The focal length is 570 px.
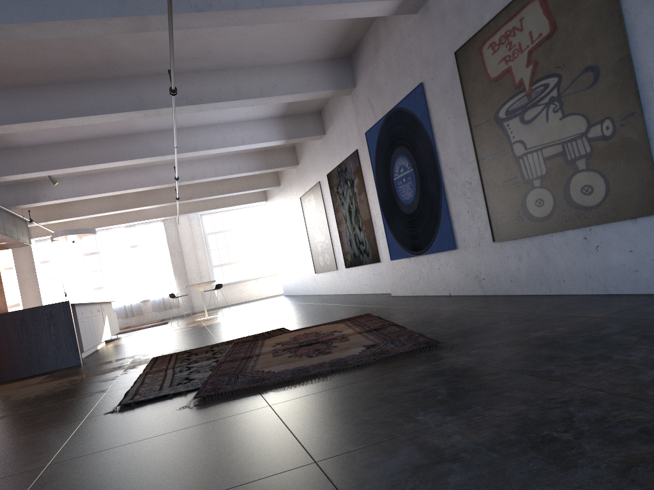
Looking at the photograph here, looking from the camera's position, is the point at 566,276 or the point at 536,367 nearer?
the point at 536,367

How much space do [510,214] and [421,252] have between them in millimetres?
2340

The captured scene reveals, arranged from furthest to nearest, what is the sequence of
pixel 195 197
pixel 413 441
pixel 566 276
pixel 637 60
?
pixel 195 197
pixel 566 276
pixel 637 60
pixel 413 441

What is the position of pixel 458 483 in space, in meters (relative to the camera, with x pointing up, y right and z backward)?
(-0.64, 0.30, -1.60)

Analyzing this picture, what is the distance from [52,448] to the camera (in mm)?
3107

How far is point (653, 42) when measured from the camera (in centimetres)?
381

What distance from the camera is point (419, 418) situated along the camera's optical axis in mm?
2282

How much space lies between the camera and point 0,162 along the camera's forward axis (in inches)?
404

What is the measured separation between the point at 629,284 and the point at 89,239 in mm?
20645

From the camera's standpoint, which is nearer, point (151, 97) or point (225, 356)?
point (225, 356)

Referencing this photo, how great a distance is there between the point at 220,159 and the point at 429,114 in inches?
333

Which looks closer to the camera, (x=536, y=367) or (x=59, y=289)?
(x=536, y=367)

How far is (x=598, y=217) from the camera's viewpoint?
180 inches

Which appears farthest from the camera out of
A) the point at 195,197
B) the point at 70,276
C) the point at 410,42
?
the point at 70,276

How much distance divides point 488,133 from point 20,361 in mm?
7116

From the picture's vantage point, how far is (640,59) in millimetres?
3924

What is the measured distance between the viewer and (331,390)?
3146 mm

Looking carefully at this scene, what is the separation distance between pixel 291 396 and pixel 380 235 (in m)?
6.38

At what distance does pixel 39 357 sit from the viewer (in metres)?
8.16

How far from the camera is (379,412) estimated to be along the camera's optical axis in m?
2.49

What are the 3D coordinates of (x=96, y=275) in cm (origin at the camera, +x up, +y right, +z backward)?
(-67, -955, -2119)

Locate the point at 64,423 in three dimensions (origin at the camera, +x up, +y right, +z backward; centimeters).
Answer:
(-111, -191, -377)

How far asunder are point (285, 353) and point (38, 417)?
1910mm
